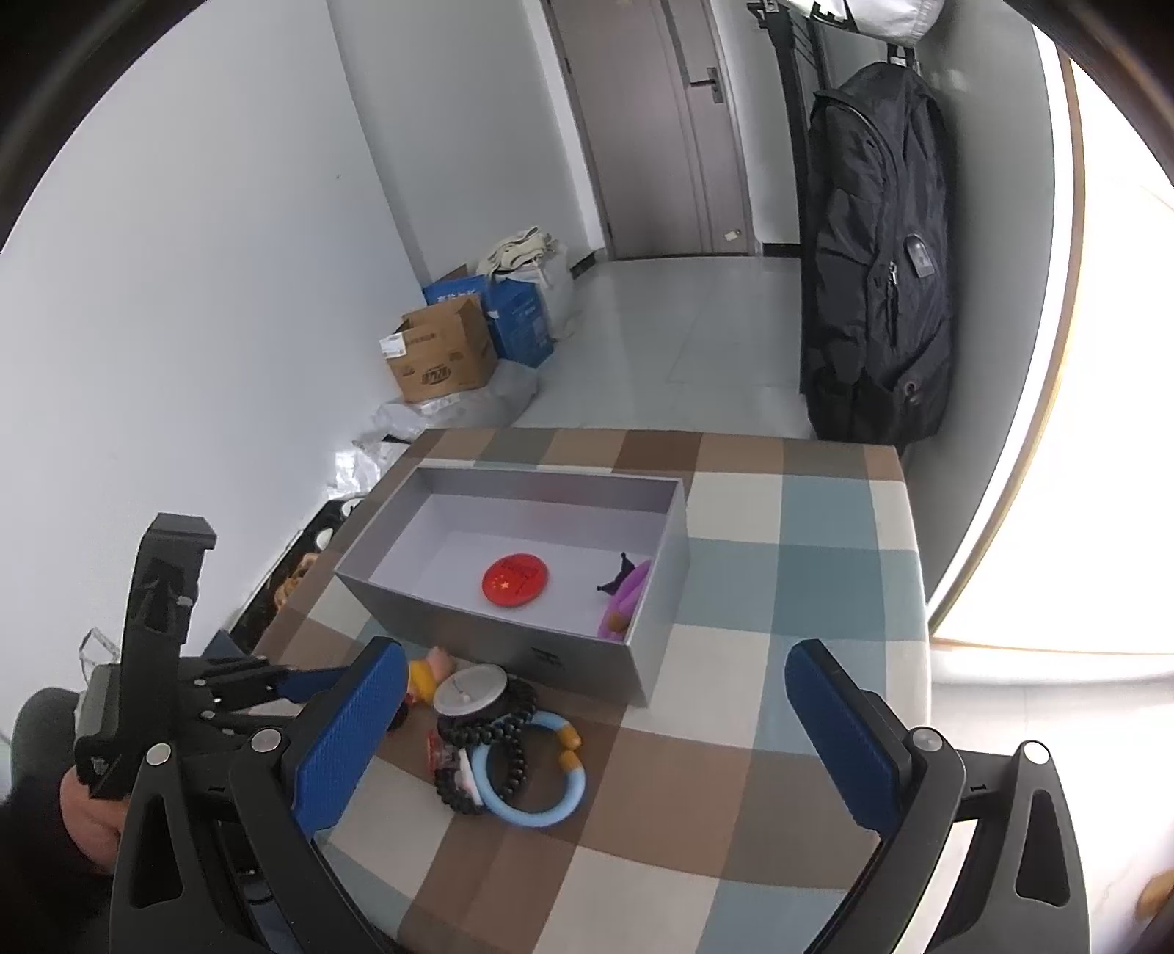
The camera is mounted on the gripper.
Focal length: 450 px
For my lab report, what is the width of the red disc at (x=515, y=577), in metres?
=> roughly 0.041m
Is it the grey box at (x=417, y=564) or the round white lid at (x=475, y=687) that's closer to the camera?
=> the round white lid
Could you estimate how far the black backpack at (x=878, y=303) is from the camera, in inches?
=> roughly 13.1in
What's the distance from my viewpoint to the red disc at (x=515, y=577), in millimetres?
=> roughly 275mm
